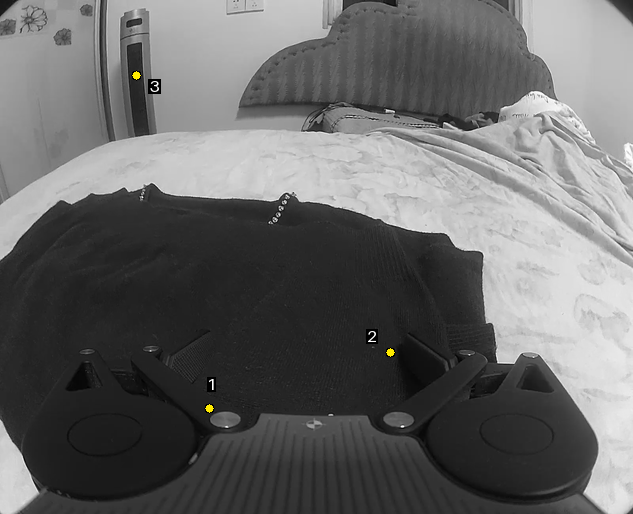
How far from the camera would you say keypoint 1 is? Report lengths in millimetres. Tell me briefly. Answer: Roughly 61 millimetres from the viewpoint.
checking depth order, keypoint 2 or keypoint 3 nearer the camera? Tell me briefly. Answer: Keypoint 2, by the look of it.
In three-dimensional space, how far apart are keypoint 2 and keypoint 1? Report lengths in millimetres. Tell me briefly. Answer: Somewhere around 100 millimetres.
